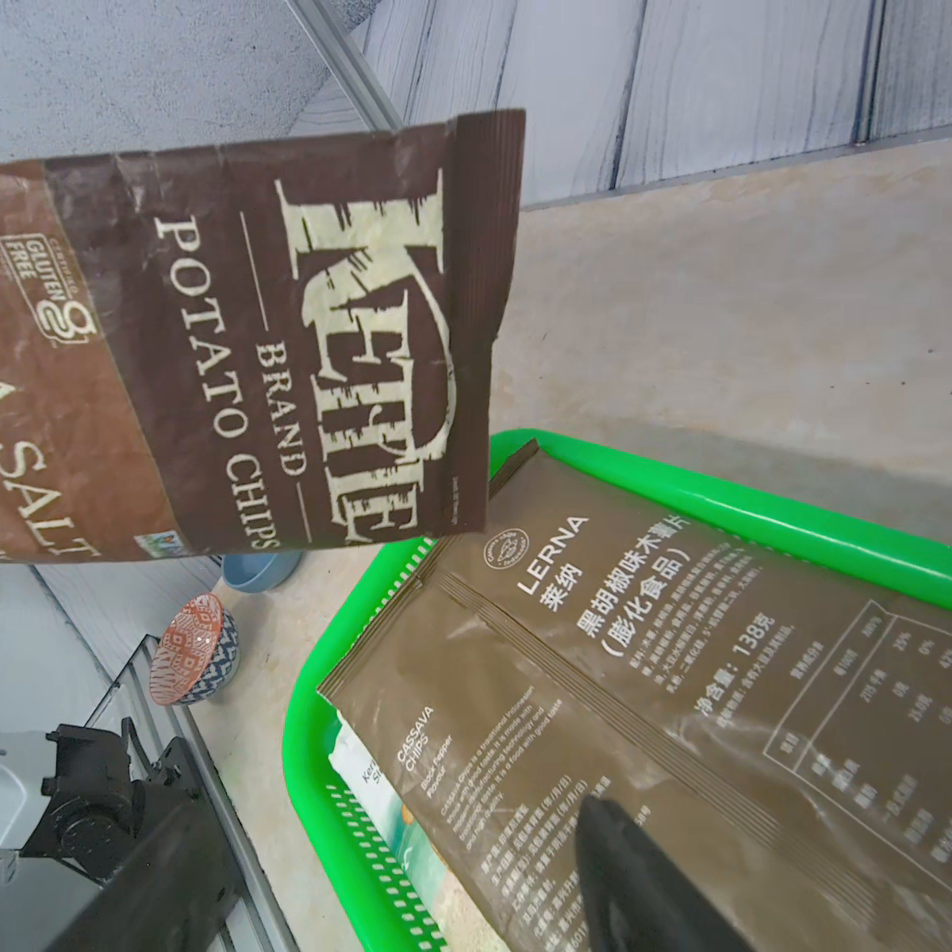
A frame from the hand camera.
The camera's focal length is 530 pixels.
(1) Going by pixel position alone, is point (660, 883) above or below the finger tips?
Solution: Point (660, 883) appears below the finger tips in the image.
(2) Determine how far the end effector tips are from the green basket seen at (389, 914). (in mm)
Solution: My estimate: 209 millimeters.
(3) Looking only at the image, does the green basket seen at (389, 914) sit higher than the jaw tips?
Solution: No.
